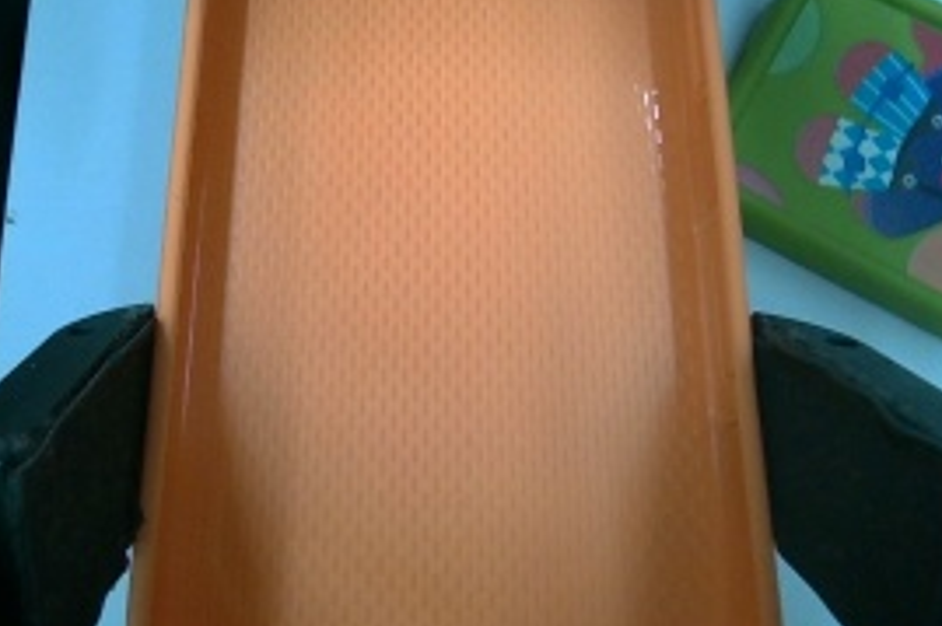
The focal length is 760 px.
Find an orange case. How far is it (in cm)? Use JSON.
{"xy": [456, 533], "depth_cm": 8.6}
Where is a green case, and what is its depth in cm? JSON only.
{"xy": [926, 134], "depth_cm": 18.3}
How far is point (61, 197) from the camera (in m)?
0.20
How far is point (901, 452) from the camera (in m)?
0.07
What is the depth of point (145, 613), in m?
0.08
